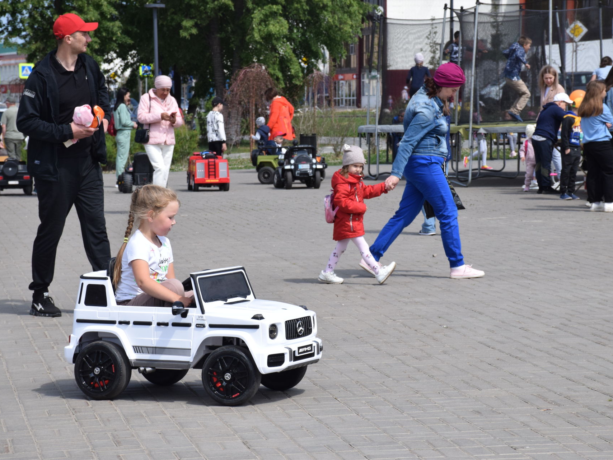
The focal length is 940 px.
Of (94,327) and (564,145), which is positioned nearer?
(94,327)

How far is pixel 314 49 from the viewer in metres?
43.8

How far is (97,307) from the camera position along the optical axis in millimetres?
5116

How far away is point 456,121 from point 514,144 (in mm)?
9583

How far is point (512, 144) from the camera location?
28946 mm

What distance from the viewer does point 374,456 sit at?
4.08 m

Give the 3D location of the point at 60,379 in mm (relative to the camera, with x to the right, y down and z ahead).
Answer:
(-1438, 871, 5505)

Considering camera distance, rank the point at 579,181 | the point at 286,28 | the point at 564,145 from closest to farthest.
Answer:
the point at 564,145 → the point at 579,181 → the point at 286,28

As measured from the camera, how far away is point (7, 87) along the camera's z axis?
69386 mm

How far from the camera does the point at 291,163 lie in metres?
19.9

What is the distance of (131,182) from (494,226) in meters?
8.93

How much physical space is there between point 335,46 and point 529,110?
82.9 feet

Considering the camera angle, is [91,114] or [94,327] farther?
[91,114]

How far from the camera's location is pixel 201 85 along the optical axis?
48.4m

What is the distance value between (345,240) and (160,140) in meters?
5.53

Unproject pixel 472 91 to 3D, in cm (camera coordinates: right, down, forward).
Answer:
(341, -284, 1928)

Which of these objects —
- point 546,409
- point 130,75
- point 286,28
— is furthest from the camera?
point 130,75

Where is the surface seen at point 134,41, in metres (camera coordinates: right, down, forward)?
(-8.03, -8.83, 44.08)

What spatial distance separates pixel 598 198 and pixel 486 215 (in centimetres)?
194

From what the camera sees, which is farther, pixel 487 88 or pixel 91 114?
pixel 487 88

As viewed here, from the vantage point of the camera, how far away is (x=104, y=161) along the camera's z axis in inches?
286

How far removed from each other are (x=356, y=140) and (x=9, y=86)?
3741 cm

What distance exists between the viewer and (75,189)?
7.23m
